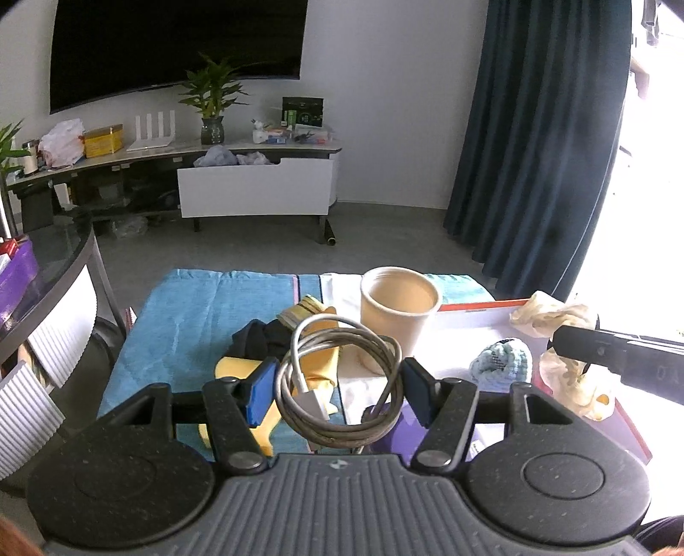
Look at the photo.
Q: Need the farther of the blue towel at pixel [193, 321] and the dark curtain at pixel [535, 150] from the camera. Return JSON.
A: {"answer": "dark curtain"}
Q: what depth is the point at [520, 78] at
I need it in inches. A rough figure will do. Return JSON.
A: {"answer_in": 35}
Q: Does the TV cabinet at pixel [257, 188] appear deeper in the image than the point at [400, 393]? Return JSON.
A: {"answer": true}
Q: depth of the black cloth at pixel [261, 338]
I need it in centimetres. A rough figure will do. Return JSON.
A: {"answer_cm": 31}
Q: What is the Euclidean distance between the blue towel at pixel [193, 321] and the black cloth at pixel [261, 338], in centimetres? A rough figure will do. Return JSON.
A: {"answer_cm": 11}
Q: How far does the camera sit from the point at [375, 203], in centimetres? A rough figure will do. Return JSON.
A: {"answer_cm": 154}
